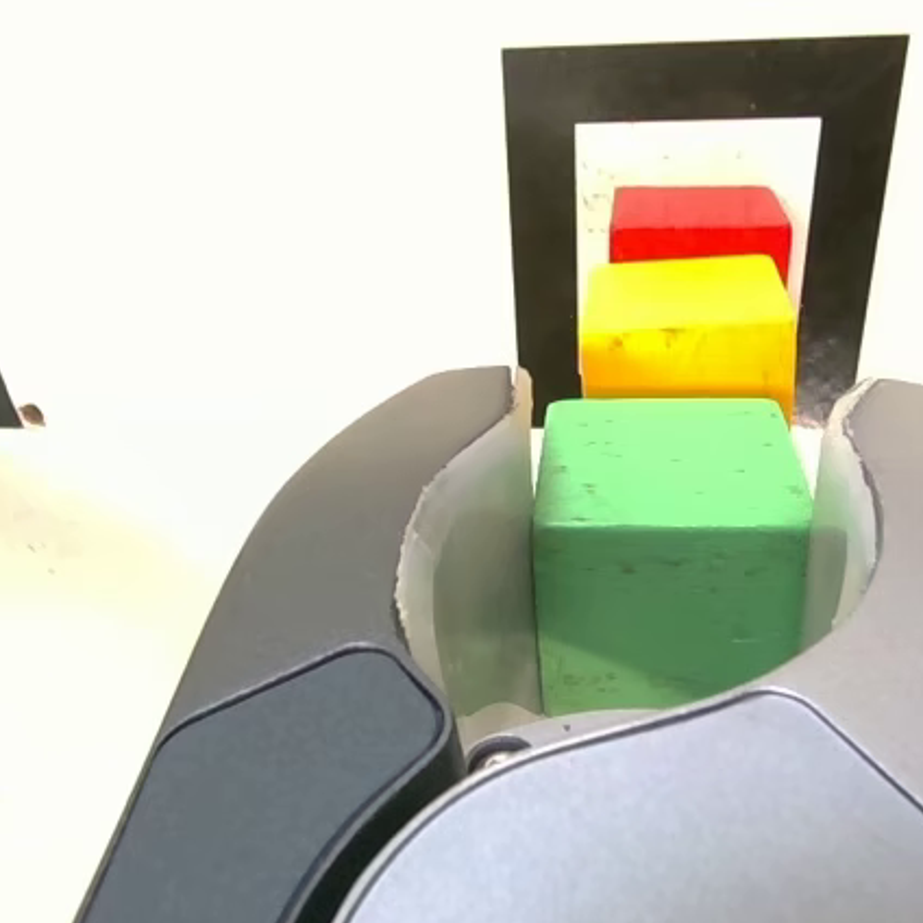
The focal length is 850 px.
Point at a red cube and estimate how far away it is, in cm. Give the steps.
Location: (658, 220)
Opposite edges: (611, 216), (791, 236)
Span in the image = sqrt((791 - 611)^2 + (236 - 216)^2) = 181 px
Physical span: about 4.1 cm
Depth = focal length * physical span / span in the image = 850 * 4.1 / 181 = 19.3 cm
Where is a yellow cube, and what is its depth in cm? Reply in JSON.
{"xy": [669, 325], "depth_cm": 15.2}
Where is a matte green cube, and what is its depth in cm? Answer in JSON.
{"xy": [658, 608], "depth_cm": 11.4}
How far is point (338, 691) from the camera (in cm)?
7.1
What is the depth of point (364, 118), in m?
0.215
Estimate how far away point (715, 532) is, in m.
0.110
